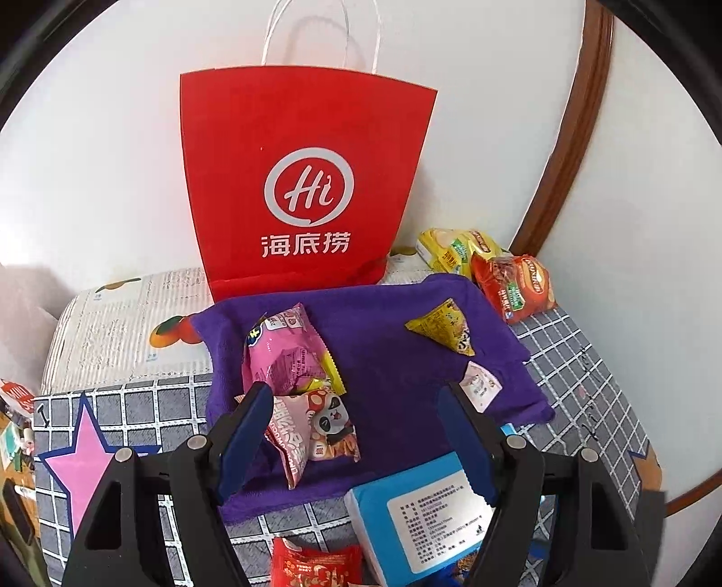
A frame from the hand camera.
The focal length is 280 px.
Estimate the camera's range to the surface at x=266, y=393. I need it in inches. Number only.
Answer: 4.0
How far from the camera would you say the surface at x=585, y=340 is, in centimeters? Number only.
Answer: 39.9
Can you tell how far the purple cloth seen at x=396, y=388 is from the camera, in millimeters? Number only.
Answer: 283
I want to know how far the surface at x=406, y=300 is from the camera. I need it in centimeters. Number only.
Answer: 34.9
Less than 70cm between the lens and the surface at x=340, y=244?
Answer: Yes.
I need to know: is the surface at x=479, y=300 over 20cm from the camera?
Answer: Yes.
